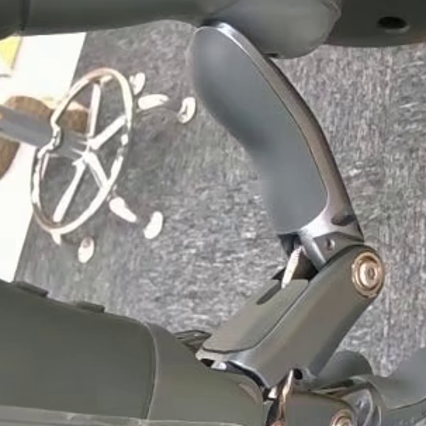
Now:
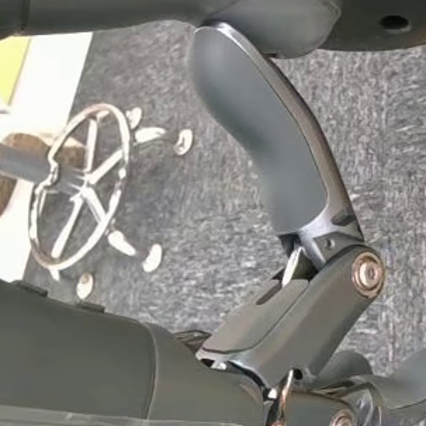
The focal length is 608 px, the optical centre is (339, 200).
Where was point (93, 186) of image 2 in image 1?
[95, 151]
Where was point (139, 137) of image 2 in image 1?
[142, 103]
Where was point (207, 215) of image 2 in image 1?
[208, 185]
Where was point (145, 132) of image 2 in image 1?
[148, 99]
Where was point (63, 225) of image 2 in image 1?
[66, 189]
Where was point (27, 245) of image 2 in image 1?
[29, 209]
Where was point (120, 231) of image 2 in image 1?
[121, 197]
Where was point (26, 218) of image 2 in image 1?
[28, 181]
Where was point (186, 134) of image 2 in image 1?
[189, 102]
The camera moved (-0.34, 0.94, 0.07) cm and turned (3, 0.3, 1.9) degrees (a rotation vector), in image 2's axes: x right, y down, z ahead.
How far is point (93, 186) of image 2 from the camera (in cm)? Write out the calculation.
In image 1: (95, 151)
Lens distortion: small
With the camera's turn undone = (95, 151) rotated by (-3, -0.3, -1.9) degrees = (91, 191)
Parallax in y = 191 - 186 = 5 px, too small to triangulate
Depth by eye ≈ 124.3 cm
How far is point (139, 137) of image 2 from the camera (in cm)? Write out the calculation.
In image 1: (142, 103)
Lens distortion: small
With the camera's turn undone = (142, 103) rotated by (-3, -0.3, -1.9) degrees = (137, 142)
Parallax in y = 142 - 137 = 5 px, too small to triangulate
Depth by eye ≈ 126.8 cm
